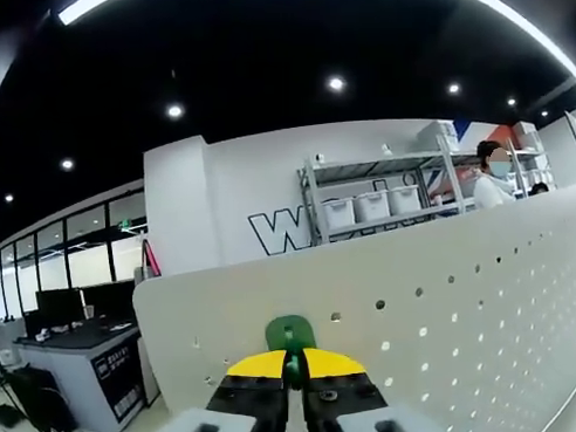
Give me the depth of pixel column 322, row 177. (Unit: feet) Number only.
7.7

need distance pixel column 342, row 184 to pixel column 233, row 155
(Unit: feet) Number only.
4.2

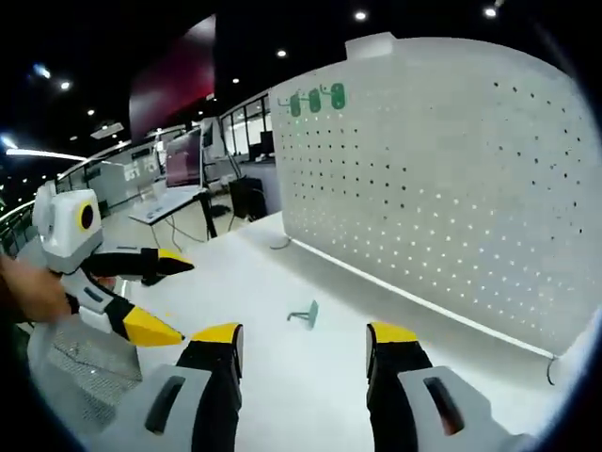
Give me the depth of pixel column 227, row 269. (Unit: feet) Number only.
1.4

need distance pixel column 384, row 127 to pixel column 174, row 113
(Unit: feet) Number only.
2.2

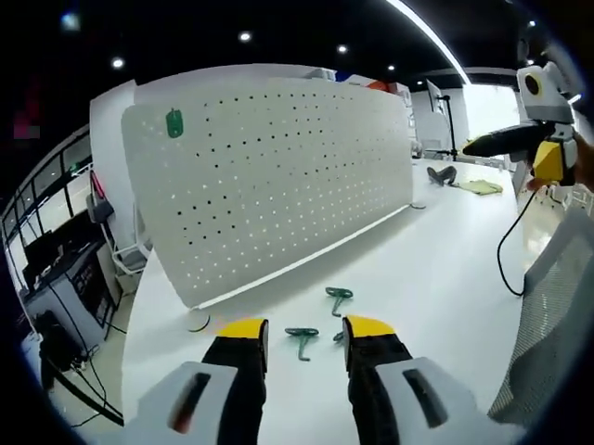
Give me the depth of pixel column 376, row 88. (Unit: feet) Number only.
11.7

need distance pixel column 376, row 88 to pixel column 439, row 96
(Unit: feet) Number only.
9.3

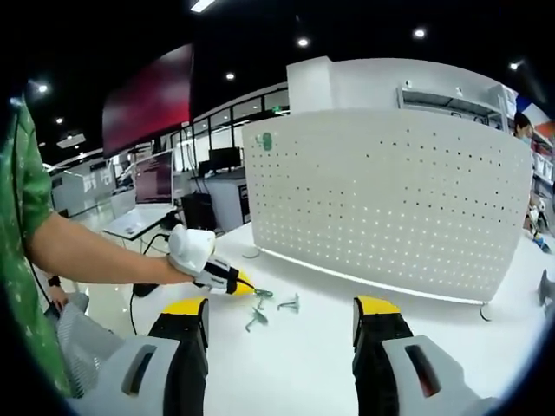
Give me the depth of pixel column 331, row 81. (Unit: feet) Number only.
6.9

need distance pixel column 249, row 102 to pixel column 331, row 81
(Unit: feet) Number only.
7.8

